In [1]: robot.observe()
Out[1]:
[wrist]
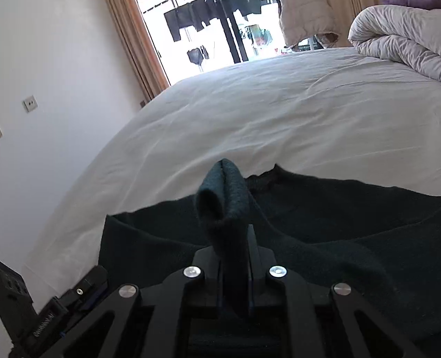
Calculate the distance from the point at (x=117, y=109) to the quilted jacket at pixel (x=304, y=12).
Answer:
About 2048 mm.
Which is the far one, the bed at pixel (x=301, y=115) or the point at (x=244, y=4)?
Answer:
The point at (x=244, y=4) is the farther one.
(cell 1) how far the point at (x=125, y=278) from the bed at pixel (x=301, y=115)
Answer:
456 mm
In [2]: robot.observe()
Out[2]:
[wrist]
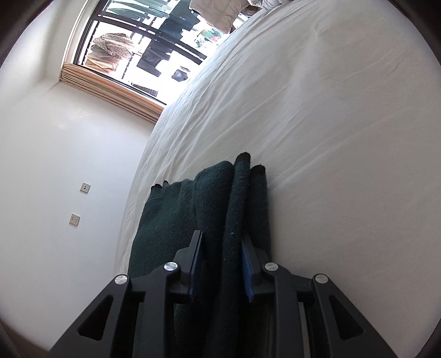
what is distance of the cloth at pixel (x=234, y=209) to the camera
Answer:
Estimated at 120 mm.
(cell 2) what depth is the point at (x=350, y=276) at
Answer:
It's roughly 66 mm from the lens.
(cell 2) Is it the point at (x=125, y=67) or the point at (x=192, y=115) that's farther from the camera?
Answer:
The point at (x=125, y=67), I'd say.
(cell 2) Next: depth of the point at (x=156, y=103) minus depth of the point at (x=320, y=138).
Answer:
It's 1984 mm deeper.
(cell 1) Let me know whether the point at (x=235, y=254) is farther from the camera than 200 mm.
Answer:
No
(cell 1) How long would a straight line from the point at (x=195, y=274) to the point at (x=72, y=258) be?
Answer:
About 371 mm apart.
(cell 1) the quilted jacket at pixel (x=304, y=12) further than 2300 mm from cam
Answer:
No
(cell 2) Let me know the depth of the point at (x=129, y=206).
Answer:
Somewhere near 713 mm.
